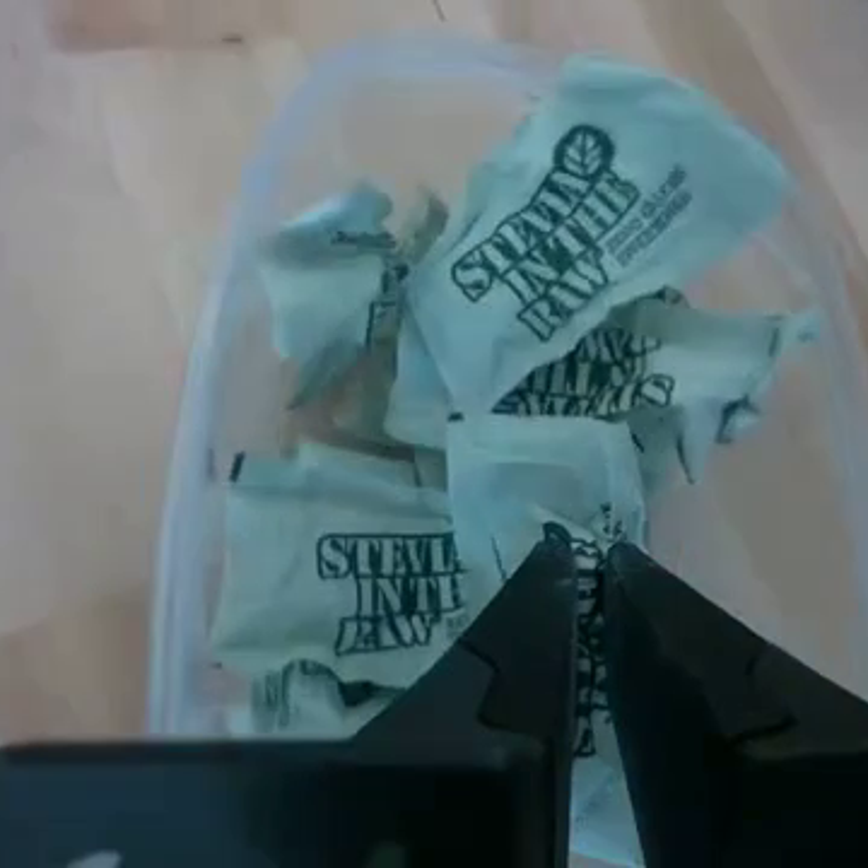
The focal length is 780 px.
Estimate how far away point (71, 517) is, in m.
0.117
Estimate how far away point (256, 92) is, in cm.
14.9
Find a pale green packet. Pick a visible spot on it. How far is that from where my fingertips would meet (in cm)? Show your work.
Where the fingertips would meet: at (590, 577), depth ≈ 11.0 cm
Pale green packet: at (632, 184), depth ≈ 11.2 cm
Ahead = object depth − fingertip depth = 11.2 − 11.0 = 0.2 cm
Right of the fingertips ≈ 0.6 cm
Down from the fingertips ≈ -5.6 cm
Straight-line distance = √(ahead² + right² + down²) = √(0.2² + 0.6² + (-5.6)²) = 5.6 cm
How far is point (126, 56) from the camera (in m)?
0.141
